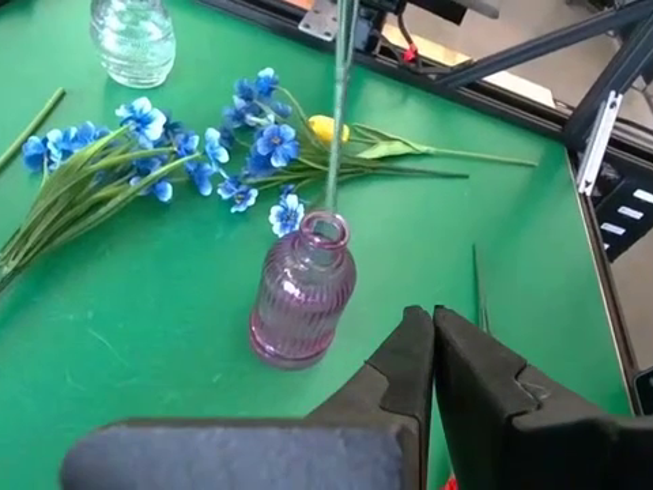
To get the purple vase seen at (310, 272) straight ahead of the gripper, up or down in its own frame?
down
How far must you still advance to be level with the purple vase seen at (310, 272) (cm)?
14.7
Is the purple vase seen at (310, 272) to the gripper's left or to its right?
left
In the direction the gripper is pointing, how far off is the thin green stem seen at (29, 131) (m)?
0.290
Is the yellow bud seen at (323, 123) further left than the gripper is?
Yes.
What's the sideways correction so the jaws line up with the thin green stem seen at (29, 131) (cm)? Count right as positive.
-32.6
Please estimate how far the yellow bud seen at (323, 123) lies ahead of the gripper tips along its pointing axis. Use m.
0.401
